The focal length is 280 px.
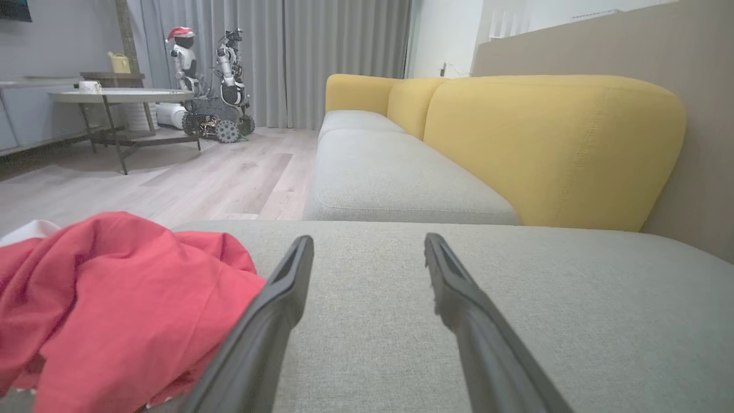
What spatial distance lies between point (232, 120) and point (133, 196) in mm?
1526

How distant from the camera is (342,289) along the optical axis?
1.073 feet

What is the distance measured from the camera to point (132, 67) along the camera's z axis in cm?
245.0

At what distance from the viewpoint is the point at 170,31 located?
277.3cm

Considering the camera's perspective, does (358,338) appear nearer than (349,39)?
Yes

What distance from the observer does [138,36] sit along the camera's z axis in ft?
9.144

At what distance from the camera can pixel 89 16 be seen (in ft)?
7.112

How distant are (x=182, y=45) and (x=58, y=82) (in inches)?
56.94

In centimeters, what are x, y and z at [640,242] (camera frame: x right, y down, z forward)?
(53.7, 4.5, 53.0)

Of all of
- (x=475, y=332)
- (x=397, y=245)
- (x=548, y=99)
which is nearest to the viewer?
(x=475, y=332)

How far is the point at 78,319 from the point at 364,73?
367.5 cm

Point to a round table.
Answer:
[121, 98]

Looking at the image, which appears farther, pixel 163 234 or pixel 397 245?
pixel 397 245

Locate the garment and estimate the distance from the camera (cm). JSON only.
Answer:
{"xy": [104, 298], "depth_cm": 17.4}

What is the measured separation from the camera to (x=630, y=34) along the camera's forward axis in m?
0.788

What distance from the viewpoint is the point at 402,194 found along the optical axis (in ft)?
2.345

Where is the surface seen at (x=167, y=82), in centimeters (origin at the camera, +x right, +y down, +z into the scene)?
(-230.6, -158.0, 314.9)

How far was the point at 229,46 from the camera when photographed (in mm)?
2402

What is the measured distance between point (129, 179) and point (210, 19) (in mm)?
2444
